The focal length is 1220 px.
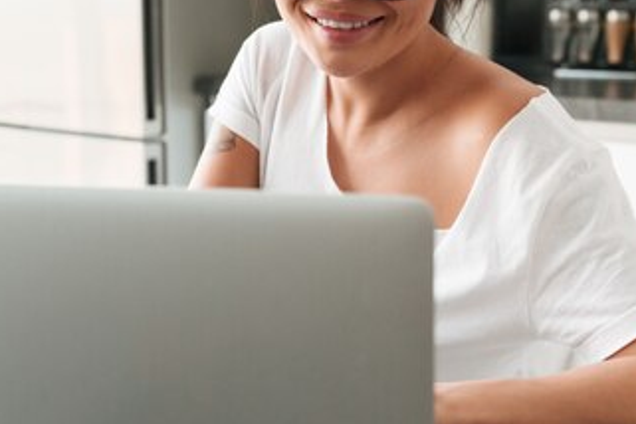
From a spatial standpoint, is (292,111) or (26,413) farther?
(292,111)

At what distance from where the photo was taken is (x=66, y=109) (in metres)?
2.90

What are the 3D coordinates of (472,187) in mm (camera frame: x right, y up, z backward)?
(136, 22, -1099)

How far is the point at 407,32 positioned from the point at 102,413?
57 centimetres

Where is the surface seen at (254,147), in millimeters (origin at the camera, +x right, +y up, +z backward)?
(-72, 73, -1389)

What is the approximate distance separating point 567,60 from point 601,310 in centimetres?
201

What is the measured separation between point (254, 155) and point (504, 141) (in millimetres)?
380

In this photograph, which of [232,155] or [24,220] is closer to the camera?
[24,220]

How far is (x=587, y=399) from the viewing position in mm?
885

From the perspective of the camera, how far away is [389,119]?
1.24 metres

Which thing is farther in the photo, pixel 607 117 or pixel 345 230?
pixel 607 117

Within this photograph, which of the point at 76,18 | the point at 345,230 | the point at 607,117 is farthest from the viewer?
the point at 76,18

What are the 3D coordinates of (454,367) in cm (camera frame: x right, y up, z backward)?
(12, -14, -110)

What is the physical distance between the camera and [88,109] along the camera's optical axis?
2.85m

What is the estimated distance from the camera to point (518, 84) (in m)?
1.18

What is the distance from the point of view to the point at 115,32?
109 inches

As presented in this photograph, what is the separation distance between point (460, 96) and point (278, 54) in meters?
0.30

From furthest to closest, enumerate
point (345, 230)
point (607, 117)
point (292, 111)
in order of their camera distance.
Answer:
point (607, 117) > point (292, 111) > point (345, 230)

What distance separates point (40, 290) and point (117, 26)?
7.06 ft

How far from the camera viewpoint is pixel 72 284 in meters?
0.67

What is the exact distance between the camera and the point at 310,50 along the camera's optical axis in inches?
46.8

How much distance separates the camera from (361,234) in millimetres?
628

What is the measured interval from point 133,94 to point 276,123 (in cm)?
146
